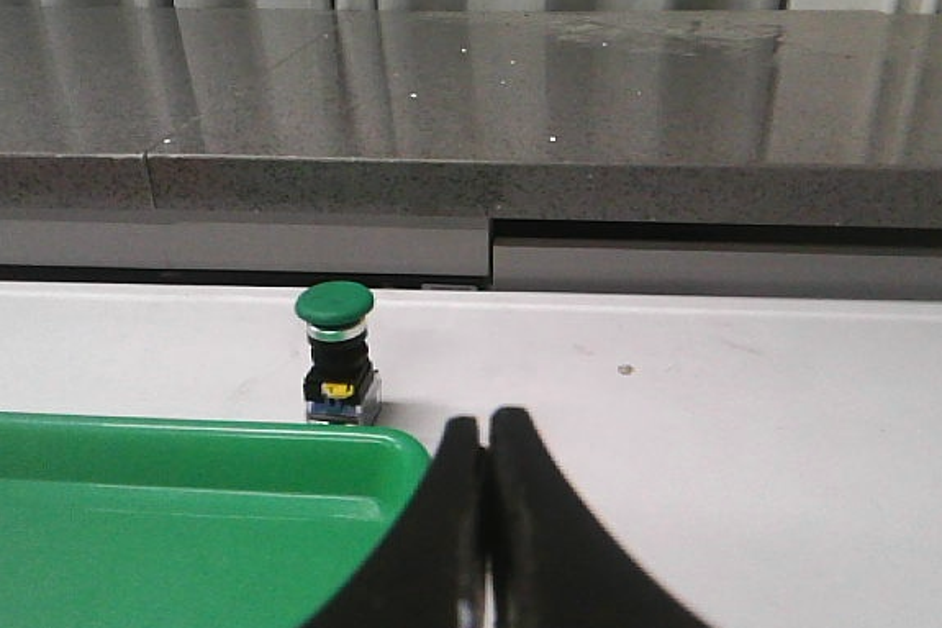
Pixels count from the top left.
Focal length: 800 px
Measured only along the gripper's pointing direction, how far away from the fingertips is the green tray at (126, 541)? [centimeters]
about 18.8 centimeters
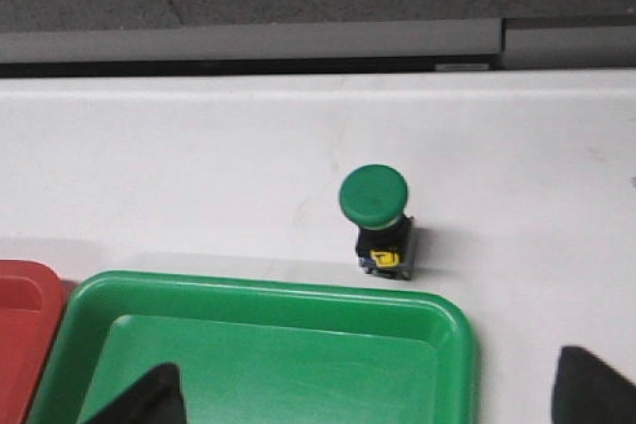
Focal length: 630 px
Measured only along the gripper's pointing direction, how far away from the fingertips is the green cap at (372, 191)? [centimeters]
about 22.8 centimeters
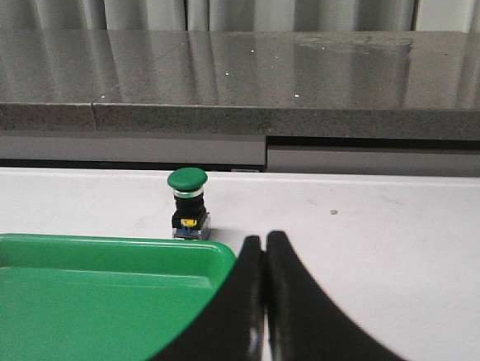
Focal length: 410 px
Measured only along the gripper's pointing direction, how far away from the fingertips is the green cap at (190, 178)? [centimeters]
about 25.7 centimeters
